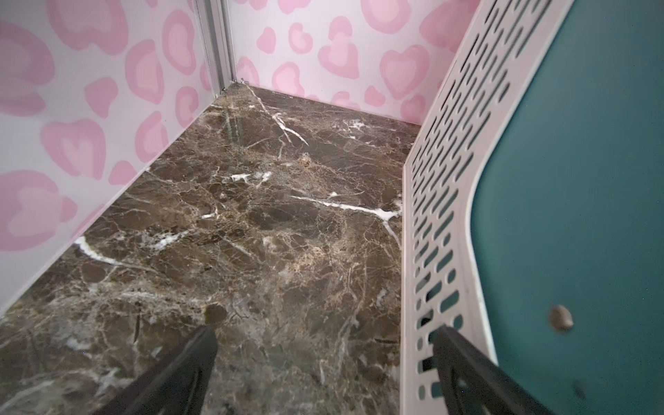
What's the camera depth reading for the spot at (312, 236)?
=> about 22.1 centimetres
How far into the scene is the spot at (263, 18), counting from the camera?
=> about 35.2 centimetres
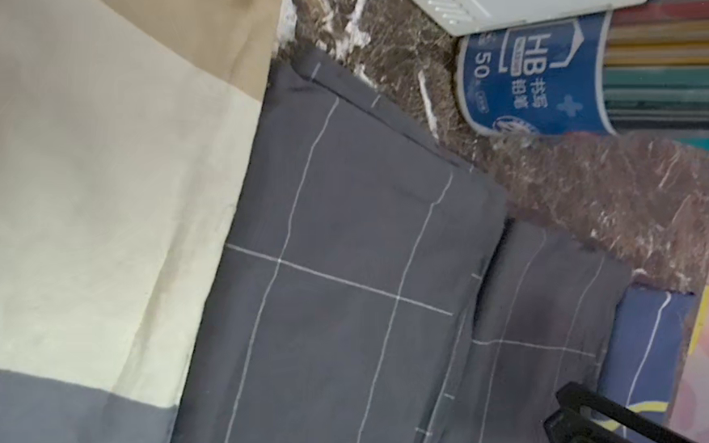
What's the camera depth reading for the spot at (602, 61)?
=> about 27.3 centimetres
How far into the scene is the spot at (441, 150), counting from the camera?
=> about 31.2 centimetres
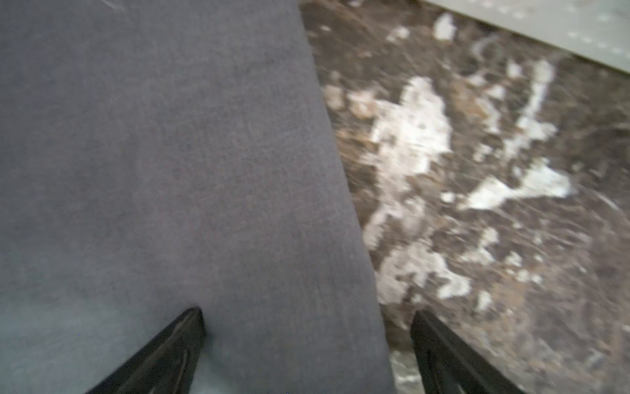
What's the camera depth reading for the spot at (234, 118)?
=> about 7.9 centimetres
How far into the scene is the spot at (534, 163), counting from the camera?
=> about 8.9 centimetres
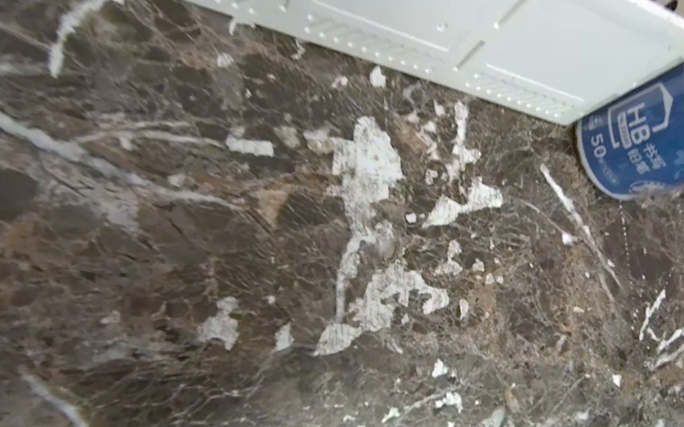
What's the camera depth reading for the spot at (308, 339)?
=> about 19.2 centimetres
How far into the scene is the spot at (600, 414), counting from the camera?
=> about 21.7 centimetres
